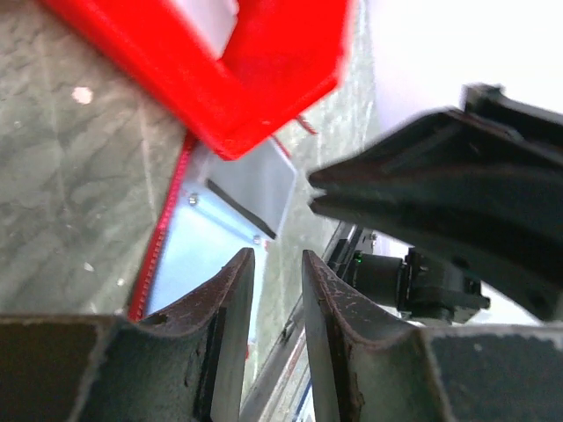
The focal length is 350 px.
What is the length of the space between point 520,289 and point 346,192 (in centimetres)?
8.4

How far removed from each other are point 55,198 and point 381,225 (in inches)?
5.61

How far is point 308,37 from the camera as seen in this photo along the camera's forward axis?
0.17 meters

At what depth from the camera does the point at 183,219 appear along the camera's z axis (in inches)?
7.01

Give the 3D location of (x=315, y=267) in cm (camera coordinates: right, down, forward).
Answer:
(1.2, 1.8, 11.4)

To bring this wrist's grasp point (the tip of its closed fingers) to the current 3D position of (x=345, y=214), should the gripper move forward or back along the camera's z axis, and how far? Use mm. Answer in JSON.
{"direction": "forward", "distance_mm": 33}

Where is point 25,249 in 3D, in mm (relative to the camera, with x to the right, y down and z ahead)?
(-89, 13, 119)

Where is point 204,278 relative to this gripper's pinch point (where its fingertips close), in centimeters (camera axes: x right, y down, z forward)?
(-4.3, 1.7, 4.1)

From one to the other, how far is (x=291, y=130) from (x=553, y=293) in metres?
0.21

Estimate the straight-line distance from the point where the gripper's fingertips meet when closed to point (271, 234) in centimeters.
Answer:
9.1

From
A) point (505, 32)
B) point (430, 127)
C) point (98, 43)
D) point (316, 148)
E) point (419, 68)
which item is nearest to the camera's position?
point (98, 43)

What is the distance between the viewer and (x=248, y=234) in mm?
229

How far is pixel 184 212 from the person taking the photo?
0.589ft

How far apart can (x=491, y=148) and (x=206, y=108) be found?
0.407 feet

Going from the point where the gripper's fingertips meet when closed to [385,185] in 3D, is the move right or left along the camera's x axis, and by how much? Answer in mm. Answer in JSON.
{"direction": "right", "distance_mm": 48}

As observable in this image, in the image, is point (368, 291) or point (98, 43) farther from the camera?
point (368, 291)

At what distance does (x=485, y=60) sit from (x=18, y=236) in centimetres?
59.3

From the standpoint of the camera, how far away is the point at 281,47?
0.578 ft

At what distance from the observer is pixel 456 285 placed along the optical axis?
0.36m

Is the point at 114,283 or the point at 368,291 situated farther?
the point at 368,291

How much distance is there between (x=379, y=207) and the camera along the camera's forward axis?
0.17m

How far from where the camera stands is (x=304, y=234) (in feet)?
1.08

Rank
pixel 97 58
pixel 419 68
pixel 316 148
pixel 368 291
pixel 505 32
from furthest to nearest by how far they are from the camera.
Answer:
pixel 419 68, pixel 505 32, pixel 368 291, pixel 316 148, pixel 97 58

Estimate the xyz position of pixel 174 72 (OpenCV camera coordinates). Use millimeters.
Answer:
(-40, -53, 128)

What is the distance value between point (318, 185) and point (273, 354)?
206 millimetres

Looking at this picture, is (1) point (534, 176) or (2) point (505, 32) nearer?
(1) point (534, 176)

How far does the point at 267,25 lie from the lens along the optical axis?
0.19m
